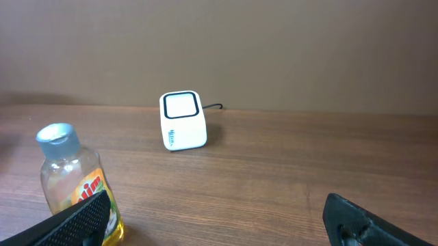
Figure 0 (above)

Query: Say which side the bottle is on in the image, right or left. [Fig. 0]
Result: Left.
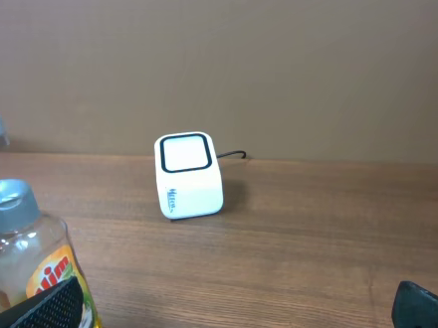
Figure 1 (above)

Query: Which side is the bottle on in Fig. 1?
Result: Left.
